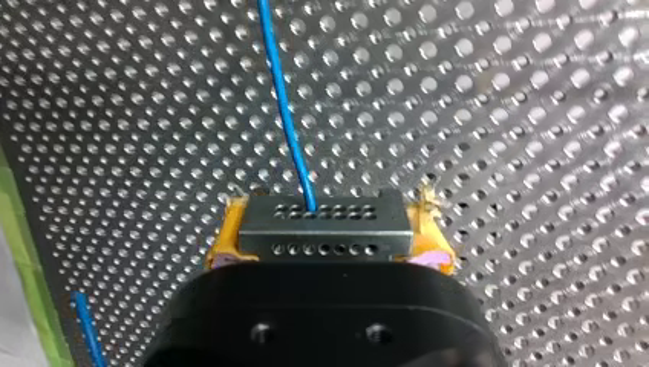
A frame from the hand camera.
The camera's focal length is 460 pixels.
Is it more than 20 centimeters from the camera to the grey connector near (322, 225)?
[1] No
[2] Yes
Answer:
[1]
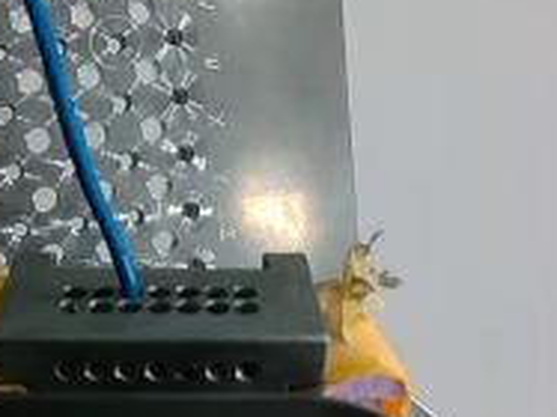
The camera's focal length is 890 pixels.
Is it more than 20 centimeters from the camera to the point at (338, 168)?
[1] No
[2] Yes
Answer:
[2]
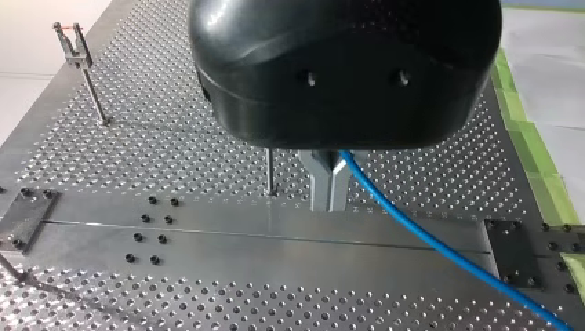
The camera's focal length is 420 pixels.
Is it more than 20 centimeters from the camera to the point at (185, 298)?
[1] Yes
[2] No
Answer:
[1]
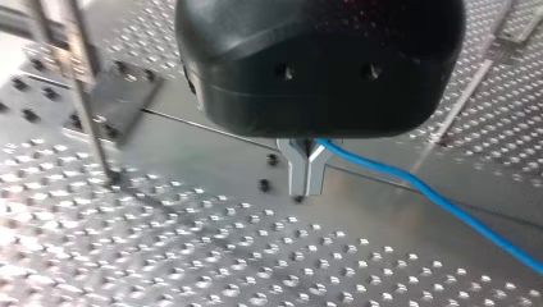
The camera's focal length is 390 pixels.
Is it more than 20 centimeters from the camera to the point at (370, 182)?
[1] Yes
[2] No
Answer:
[1]
